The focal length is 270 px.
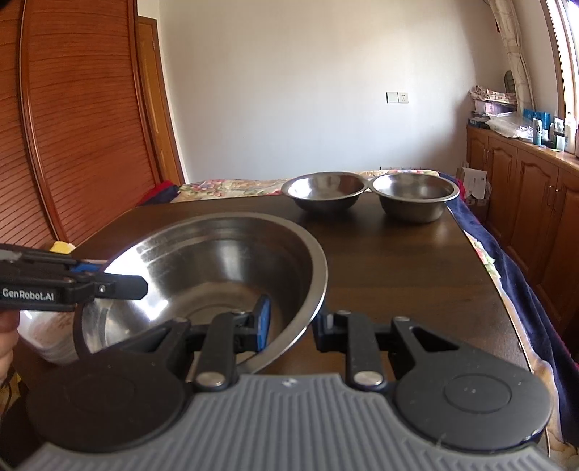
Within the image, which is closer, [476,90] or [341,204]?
[341,204]

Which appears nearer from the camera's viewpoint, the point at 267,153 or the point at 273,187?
the point at 273,187

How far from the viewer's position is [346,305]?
0.736 feet

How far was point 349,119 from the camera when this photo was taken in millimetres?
1916

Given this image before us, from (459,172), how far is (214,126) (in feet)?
6.86

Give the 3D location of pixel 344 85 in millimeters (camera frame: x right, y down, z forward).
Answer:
(404, -1167, 1793)

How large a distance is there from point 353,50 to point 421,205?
1951mm

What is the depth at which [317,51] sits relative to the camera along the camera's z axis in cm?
169.6

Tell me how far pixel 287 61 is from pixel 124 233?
1929 millimetres

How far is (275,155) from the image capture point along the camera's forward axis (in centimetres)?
217.9

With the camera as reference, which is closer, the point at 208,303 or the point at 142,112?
the point at 208,303

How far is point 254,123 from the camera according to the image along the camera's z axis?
6.813 ft

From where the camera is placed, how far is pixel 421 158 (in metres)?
1.92

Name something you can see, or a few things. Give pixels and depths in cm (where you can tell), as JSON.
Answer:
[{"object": "dark wooden table", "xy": [398, 272], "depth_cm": 25.1}, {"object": "large steel bowl", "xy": [217, 260], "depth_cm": 20.1}, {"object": "white bowl", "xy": [46, 337]}, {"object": "slatted wooden door", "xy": [72, 126]}]

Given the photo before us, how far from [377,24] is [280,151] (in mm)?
1355

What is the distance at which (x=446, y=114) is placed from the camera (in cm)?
169.8

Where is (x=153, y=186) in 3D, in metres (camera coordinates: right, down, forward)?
(-0.770, -0.289, 1.342)

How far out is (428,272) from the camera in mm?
242
